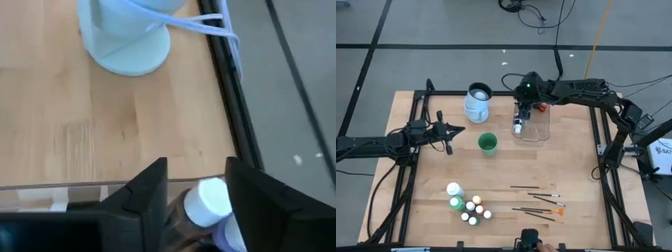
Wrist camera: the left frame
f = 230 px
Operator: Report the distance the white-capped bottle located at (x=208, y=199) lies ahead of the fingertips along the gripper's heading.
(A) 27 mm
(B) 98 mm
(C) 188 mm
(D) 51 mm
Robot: (A) 27 mm
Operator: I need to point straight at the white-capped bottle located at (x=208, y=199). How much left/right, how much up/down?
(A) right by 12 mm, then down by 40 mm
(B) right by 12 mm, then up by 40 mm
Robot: (A) right by 12 mm, then down by 40 mm
